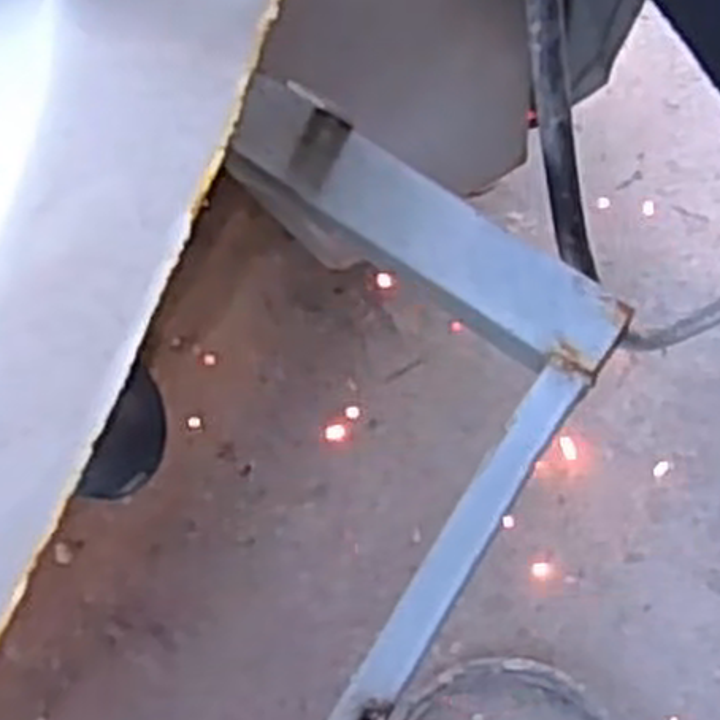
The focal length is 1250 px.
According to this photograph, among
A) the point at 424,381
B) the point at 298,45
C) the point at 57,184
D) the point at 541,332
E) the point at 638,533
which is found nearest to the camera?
the point at 57,184

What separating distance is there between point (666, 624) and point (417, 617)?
0.429 m

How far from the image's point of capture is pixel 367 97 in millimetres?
700

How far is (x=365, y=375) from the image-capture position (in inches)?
40.50

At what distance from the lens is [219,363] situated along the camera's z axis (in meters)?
1.079

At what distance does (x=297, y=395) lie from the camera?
1.048m

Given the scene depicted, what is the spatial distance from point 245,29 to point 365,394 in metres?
0.757

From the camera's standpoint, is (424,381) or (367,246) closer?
(367,246)

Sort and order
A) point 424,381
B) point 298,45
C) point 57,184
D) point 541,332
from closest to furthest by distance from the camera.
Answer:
point 57,184 → point 541,332 → point 298,45 → point 424,381

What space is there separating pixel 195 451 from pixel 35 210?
2.690 feet

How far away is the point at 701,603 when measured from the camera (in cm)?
88.2

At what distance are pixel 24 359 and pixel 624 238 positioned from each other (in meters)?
0.814

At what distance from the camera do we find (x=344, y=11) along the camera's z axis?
66.5cm

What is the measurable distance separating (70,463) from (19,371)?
2.1cm

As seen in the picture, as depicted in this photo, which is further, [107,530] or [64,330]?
[107,530]

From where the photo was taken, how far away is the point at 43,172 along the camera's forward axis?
0.798 ft

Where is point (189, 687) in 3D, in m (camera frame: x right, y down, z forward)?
(-0.123, 0.242, 0.995)

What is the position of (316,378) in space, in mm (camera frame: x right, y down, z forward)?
(-34, 13, 1047)

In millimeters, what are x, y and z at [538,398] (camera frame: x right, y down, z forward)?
(76, 17, 534)

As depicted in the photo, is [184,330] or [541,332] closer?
[541,332]

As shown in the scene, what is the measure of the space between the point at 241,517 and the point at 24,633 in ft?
0.591

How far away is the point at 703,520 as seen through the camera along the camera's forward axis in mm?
900

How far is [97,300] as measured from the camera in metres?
0.252
